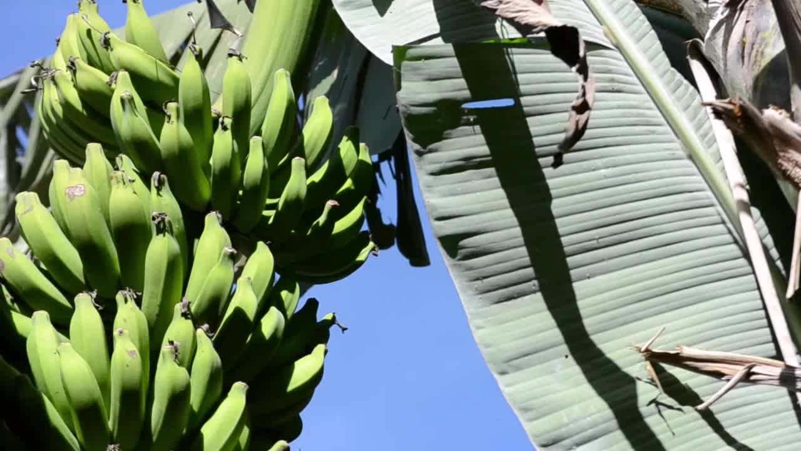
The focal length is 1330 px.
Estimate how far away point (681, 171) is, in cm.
147.8
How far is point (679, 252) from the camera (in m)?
1.451
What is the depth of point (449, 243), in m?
1.379
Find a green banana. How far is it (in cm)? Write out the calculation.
Pixel: (161, 277)
Edge pixels: (153, 351), (166, 215)
Span in the image = √((166 - 153)² + (351 - 215)²) = 137 px
True span ≈ 12.5 cm
Distance from the camera = focal length × true span / span in the image = 1330 × 12.5 / 137 = 121.4 cm
